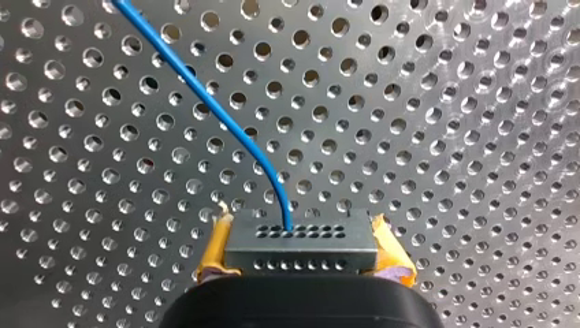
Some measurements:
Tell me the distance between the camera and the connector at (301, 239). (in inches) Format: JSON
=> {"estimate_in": 4.5}
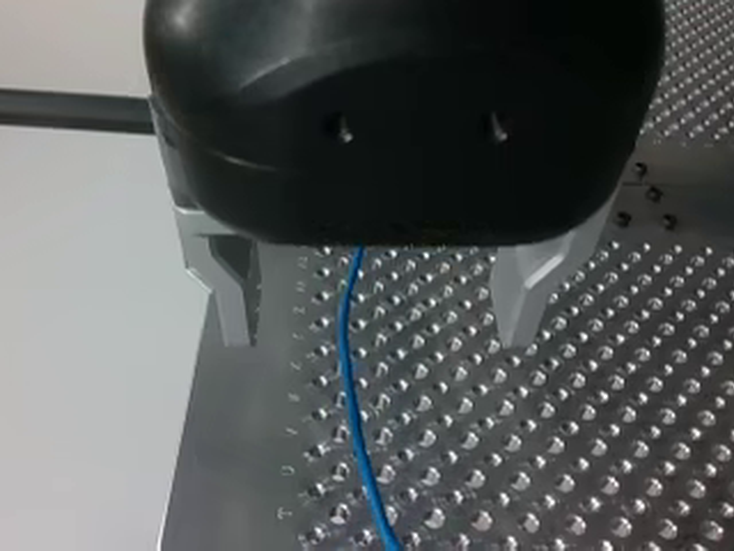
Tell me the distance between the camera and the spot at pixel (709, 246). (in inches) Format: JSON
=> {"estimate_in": 17.9}
